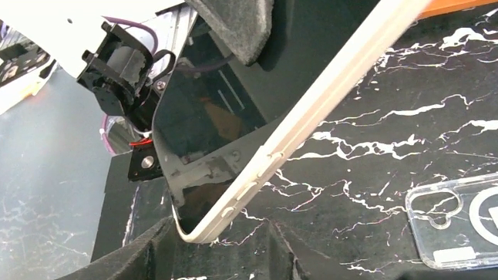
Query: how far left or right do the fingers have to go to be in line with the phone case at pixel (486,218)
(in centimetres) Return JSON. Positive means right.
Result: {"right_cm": 22.2}
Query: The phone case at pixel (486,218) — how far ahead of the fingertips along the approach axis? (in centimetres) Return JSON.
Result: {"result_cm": 7.5}
